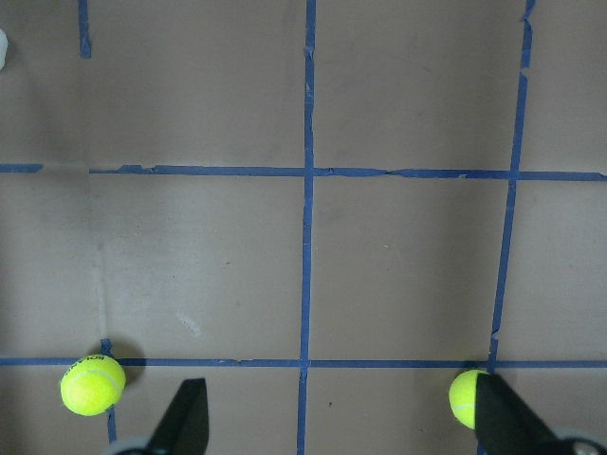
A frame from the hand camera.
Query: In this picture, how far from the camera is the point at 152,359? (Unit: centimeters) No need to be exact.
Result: 55
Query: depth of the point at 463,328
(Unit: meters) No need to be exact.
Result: 0.55
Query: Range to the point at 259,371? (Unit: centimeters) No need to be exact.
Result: 56
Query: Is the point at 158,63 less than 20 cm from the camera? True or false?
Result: False.
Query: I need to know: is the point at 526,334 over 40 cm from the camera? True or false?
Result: True.
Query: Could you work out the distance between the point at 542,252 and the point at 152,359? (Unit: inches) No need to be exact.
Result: 20
